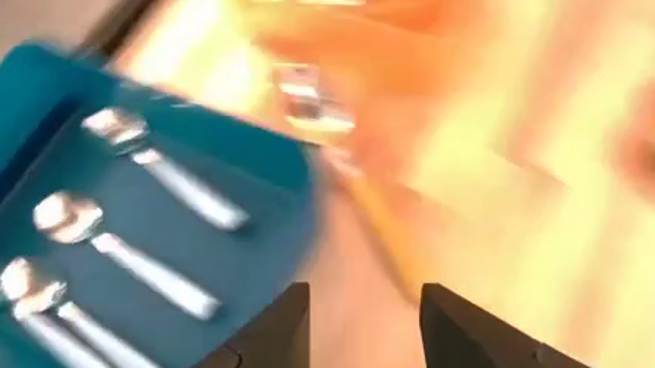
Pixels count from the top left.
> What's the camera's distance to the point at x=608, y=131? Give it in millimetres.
It's about 299 millimetres away.
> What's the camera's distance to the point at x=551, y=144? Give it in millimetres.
It's about 302 millimetres away.
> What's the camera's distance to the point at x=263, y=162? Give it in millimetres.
It's about 302 millimetres away.
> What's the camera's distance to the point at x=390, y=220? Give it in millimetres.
It's about 291 millimetres away.
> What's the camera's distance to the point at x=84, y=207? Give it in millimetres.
It's about 333 millimetres away.
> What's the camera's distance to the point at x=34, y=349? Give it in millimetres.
It's about 291 millimetres away.
